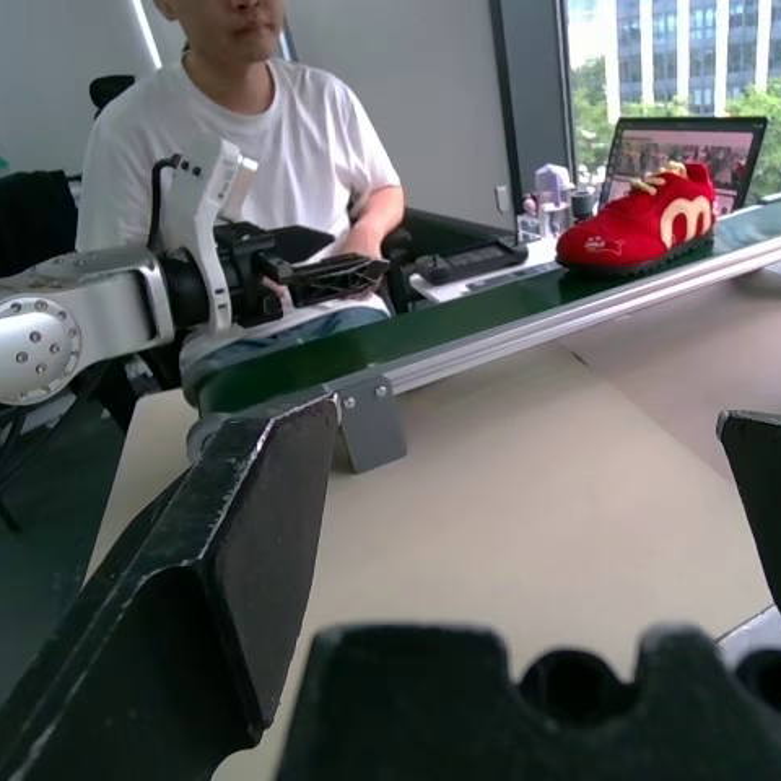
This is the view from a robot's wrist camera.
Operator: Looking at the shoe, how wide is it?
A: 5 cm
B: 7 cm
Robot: B
